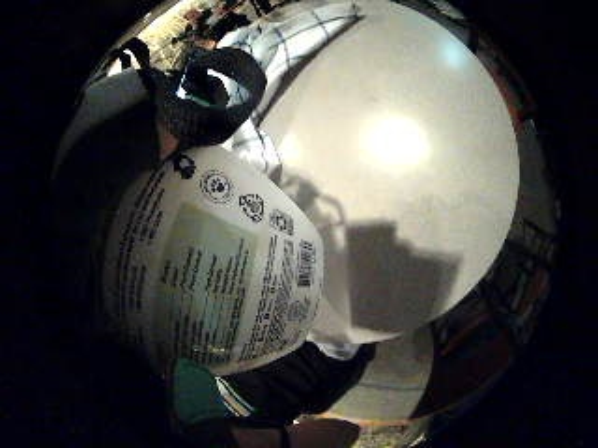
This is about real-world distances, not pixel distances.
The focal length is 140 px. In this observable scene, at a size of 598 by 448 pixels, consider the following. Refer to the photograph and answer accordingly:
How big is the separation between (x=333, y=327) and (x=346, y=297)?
60 mm

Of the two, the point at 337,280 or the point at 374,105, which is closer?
the point at 374,105

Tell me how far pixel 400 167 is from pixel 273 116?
0.508ft

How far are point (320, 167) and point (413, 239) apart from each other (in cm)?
10.9

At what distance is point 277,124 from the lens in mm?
152

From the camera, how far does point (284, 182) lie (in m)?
0.16

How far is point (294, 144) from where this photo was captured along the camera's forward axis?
0.476ft

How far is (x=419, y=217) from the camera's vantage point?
0.10m

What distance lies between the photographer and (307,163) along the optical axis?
14.1 cm

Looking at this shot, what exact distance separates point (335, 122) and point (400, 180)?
7.8 cm

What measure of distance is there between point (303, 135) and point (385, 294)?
18.7 centimetres

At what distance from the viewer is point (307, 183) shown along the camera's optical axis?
146 millimetres

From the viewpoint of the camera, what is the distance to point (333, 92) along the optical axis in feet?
0.36

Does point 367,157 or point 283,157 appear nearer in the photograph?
point 367,157

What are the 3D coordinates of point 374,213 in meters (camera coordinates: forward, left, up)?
(0.116, -0.062, 0.002)

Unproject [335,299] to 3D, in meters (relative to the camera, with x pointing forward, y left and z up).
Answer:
(0.151, -0.038, -0.101)

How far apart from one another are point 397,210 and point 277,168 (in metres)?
0.13

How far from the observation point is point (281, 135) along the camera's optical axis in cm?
15.3

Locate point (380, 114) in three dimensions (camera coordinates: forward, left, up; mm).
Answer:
(94, -66, 87)

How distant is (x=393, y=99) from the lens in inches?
3.30
